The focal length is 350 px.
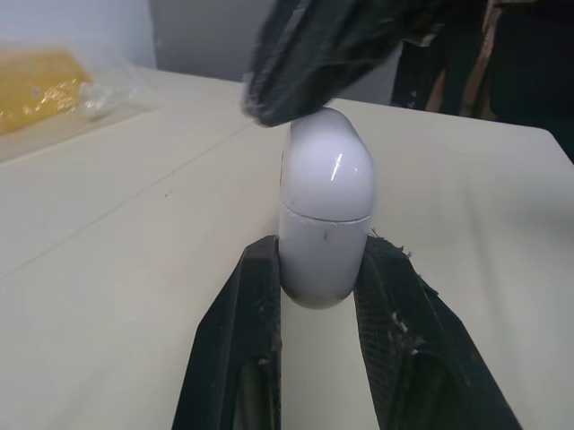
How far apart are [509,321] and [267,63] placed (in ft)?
0.67

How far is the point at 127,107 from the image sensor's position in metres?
0.49

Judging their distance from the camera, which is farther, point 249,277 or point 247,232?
point 247,232

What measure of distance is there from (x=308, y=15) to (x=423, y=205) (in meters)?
0.25

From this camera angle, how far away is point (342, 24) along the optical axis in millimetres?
72

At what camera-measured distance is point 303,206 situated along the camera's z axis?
71 mm

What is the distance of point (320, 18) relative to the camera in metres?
0.07

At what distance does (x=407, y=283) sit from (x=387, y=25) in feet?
0.19

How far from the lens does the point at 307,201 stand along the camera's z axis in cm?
7.0

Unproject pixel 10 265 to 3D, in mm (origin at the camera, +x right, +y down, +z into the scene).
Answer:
(-178, 33, 223)

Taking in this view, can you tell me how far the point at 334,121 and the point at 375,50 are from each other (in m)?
0.02

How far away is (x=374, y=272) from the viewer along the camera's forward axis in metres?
0.07

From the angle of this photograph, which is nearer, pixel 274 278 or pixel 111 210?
pixel 274 278

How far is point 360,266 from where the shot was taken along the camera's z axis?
80 millimetres

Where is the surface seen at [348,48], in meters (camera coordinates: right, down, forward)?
(0.013, -0.035, 0.074)

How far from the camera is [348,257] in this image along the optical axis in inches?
2.96

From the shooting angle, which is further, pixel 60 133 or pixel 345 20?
pixel 60 133

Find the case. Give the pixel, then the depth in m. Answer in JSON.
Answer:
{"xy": [325, 220], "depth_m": 0.070}
